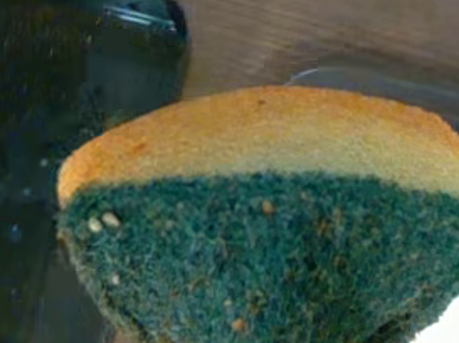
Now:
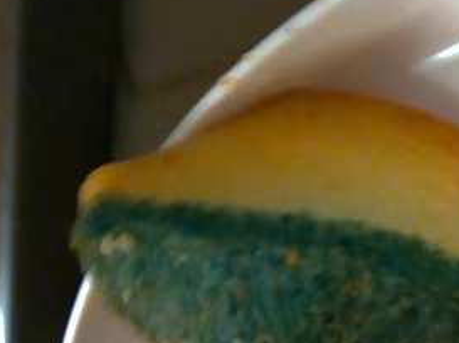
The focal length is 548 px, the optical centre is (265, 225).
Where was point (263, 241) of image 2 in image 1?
moved
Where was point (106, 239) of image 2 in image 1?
moved
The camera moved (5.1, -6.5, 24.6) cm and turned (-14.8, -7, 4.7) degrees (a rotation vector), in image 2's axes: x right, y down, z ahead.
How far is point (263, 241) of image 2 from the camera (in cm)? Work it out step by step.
In image 1: it moved, so can't triangulate
Depth ≈ 6.5 cm
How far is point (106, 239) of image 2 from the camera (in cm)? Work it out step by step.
In image 1: it moved, so can't triangulate
Depth ≈ 6.9 cm
